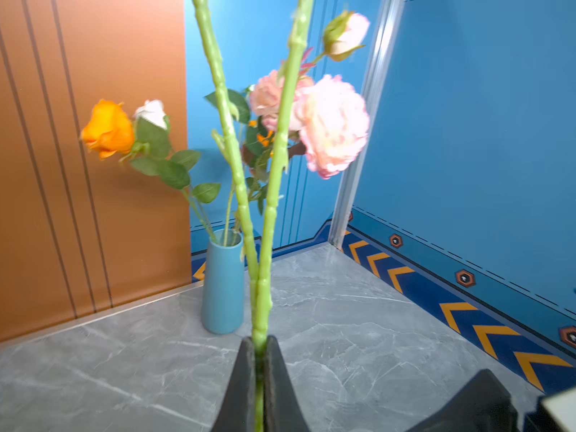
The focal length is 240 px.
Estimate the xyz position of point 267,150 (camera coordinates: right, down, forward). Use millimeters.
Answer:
(-26, -74, 289)

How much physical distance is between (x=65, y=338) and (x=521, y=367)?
103.9cm

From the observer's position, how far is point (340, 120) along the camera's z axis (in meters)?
0.190

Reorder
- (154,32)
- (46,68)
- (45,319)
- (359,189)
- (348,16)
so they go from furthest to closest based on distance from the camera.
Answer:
(359,189) > (45,319) > (154,32) > (46,68) > (348,16)

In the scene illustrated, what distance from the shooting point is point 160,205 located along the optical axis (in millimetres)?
548

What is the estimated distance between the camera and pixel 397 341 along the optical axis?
0.623 metres

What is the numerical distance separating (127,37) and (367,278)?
33.09 inches

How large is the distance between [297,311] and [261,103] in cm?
52.3

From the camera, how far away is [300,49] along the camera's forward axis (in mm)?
78

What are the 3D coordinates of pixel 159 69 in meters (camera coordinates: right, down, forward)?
(-0.254, -0.269, 0.444)

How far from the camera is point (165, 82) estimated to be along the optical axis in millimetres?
459

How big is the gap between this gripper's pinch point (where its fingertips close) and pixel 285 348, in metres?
0.501

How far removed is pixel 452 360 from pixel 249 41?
2.692 feet

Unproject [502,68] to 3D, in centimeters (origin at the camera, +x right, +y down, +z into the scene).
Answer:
(47.3, -30.9, 59.7)

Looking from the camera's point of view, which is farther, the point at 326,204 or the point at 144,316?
the point at 326,204

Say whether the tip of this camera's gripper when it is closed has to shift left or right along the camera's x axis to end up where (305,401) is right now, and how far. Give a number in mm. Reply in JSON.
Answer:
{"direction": "right", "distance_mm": 42}

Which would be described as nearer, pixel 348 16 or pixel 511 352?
pixel 348 16

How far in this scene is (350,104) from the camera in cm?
19.9

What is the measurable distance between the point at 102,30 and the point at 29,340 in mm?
577

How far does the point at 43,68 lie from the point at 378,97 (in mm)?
838

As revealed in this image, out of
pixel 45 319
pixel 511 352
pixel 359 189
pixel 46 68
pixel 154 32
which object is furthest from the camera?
pixel 359 189

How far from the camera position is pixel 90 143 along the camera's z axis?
271mm

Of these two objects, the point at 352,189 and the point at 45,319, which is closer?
the point at 45,319

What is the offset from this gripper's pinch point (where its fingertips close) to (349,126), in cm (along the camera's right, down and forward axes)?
(5.9, -11.5, 10.0)

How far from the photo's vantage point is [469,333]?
730 mm

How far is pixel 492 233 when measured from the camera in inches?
25.89

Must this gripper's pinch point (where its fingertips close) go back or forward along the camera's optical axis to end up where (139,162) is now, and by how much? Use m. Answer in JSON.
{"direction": "forward", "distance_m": 0.241}
